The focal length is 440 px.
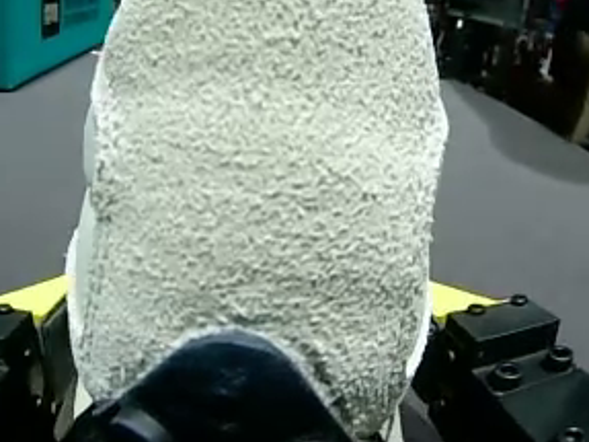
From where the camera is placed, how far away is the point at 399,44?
6.3 centimetres

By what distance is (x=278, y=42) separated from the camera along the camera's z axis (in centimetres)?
5.9

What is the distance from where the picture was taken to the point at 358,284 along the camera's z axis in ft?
0.213

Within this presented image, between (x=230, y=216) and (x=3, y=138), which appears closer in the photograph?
(x=230, y=216)

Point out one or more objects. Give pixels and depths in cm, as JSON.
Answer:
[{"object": "shoe", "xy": [263, 149], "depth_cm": 6.1}]

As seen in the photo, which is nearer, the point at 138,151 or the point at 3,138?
the point at 138,151

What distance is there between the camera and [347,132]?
2.47 inches

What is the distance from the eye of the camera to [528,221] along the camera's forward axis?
24.8 centimetres

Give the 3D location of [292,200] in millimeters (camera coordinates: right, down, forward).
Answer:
(0, -3, 61)

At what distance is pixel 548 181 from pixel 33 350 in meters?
0.355

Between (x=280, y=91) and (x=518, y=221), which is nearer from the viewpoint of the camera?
(x=280, y=91)

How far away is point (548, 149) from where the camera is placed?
40.3cm

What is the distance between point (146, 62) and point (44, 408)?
7.2cm

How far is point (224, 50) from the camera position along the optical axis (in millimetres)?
59

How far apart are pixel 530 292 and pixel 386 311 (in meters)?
0.151

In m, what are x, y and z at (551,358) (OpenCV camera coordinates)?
(0.046, 0.027, 0.066)

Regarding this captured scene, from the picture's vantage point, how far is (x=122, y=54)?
0.059 meters
